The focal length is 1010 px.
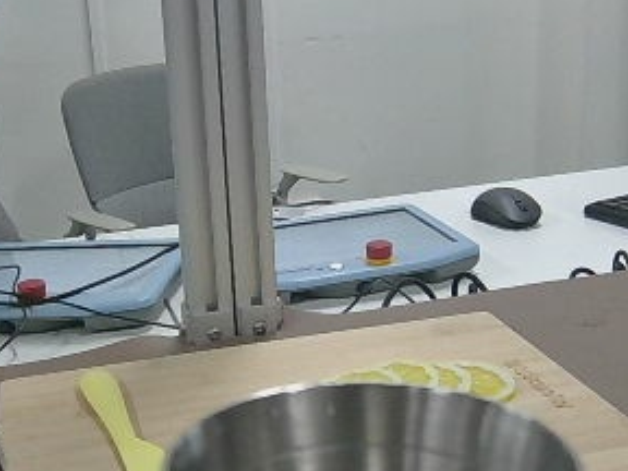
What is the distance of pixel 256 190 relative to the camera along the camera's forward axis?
67.9 centimetres

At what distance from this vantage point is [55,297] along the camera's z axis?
1.019 metres

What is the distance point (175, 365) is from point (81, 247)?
1.985ft

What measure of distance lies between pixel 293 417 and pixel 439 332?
53.5 centimetres

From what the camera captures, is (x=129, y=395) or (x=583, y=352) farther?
(x=583, y=352)

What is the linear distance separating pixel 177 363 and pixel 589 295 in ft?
1.073

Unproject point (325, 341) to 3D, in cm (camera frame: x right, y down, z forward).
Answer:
(0.8, 6.9, 65.9)

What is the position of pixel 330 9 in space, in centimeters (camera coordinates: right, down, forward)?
(4.2, -59.1, 267.9)

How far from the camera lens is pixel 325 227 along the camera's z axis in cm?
124.4

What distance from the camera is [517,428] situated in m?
0.133

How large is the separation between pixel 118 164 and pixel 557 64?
137.1cm

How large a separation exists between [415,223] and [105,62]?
4.881ft

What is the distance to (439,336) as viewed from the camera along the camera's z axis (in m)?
0.662

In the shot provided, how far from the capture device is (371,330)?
2.212ft

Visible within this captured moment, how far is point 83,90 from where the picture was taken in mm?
2040

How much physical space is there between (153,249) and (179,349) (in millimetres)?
516

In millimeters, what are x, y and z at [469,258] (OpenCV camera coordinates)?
(173, 26, 1131)

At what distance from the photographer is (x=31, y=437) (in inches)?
21.44

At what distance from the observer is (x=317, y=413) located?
5.52 inches
